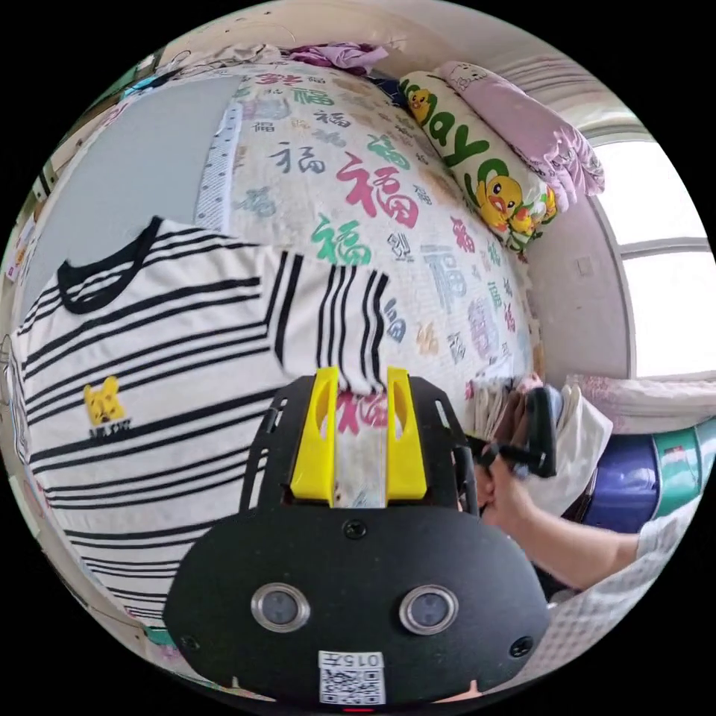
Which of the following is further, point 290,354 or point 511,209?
point 511,209

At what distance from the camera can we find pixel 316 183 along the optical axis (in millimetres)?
306

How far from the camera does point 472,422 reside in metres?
0.503

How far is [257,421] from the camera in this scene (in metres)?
0.272

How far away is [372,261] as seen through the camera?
358 millimetres

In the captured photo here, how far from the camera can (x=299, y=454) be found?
0.238ft

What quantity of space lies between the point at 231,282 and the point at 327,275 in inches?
5.82

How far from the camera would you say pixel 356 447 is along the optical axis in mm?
362

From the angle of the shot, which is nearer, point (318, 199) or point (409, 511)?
point (409, 511)

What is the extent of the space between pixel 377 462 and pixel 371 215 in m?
0.502

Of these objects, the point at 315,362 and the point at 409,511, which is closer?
the point at 409,511

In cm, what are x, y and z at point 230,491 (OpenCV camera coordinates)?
(-19.6, 18.8, 24.3)

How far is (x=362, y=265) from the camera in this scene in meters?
0.347

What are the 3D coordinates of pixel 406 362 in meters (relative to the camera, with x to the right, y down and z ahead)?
(0.084, -0.007, 0.387)

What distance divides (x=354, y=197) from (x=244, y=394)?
0.422m

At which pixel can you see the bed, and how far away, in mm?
[418, 247], 426 mm

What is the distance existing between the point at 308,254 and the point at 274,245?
2.22 inches

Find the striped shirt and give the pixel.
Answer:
(150, 357)

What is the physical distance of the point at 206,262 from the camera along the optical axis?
0.227 metres
